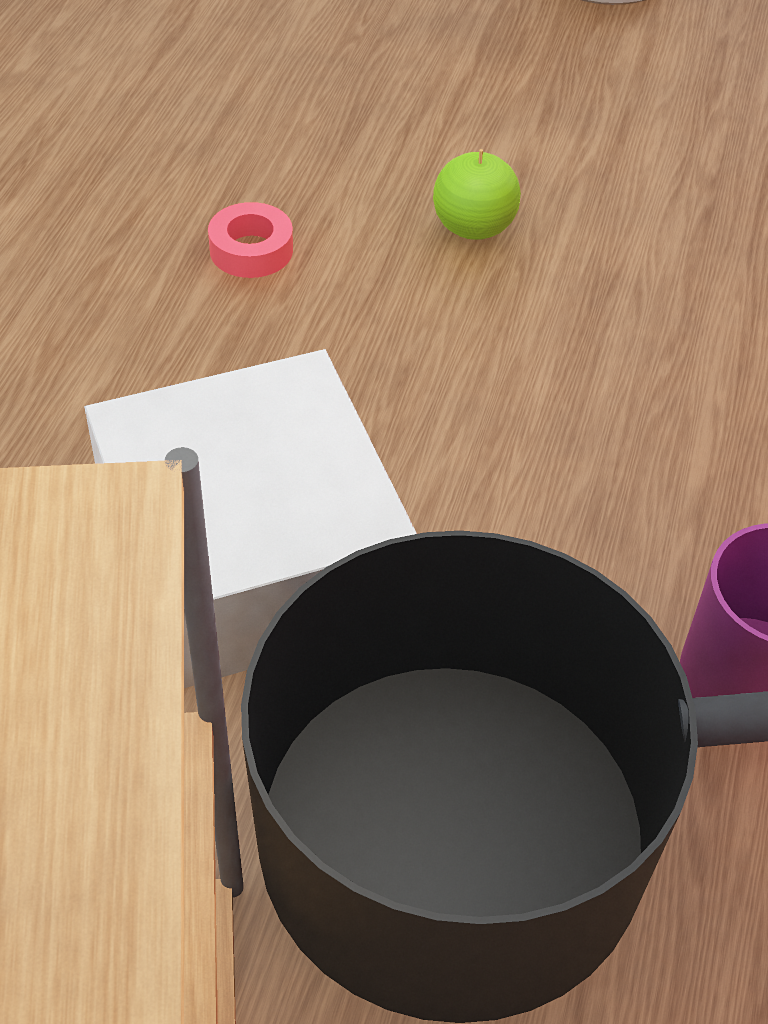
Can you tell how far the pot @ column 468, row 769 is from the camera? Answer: 731 mm
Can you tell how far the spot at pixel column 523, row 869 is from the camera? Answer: 697 mm
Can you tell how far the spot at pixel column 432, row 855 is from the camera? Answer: 700 mm
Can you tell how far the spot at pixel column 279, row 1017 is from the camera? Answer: 651 mm
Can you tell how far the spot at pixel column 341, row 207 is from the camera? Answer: 1028 mm
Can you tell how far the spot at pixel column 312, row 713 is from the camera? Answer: 744 mm
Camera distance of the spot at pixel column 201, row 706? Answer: 557 mm
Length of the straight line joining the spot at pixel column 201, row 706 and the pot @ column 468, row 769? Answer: 216 mm
